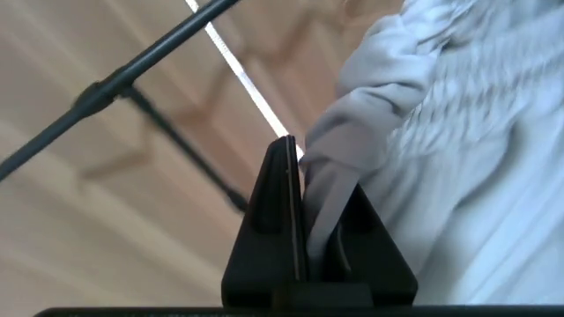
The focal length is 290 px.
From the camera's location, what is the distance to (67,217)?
658 millimetres

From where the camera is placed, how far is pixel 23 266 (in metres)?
0.667

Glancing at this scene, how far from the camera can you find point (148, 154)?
67.1cm

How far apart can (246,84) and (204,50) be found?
0.111m

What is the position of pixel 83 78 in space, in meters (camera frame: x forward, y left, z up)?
(0.534, 0.369, 0.154)

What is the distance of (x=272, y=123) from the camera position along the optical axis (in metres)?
0.713

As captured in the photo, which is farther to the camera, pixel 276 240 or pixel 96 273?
pixel 96 273

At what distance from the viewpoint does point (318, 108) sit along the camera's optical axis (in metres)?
0.770

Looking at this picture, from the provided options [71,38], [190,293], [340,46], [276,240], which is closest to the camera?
[276,240]

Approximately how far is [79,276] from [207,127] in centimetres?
50.5

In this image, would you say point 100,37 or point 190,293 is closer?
point 100,37

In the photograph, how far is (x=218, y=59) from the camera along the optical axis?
0.602 metres

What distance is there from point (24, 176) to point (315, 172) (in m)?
0.723

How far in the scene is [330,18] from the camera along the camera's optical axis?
651 mm

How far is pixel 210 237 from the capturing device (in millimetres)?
839

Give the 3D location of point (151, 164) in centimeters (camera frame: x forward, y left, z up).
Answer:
(69.1, 31.1, -0.8)

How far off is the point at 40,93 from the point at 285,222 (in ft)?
2.107

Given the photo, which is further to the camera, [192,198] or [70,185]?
[192,198]

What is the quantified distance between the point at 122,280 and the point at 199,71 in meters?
0.608

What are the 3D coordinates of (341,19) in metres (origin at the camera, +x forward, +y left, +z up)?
(0.662, -0.139, 0.325)

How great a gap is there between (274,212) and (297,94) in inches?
25.51

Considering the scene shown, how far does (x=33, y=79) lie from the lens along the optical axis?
1.695ft

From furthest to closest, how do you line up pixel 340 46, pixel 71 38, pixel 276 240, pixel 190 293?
pixel 190 293 → pixel 340 46 → pixel 71 38 → pixel 276 240
